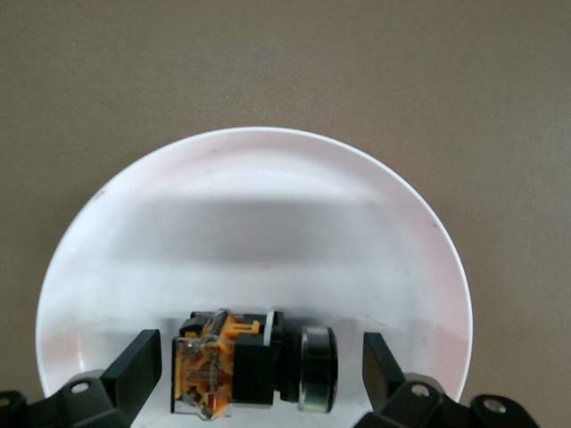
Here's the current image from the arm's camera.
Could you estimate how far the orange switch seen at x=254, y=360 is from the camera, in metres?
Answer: I'd say 0.136 m.
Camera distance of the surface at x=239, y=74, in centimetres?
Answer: The camera is 15.0 cm from the surface at x=239, y=74.
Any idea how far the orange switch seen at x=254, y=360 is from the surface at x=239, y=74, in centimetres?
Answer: Somewhere around 12.0 cm.
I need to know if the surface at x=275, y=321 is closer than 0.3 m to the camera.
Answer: Yes
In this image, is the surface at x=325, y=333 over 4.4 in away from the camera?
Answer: Yes
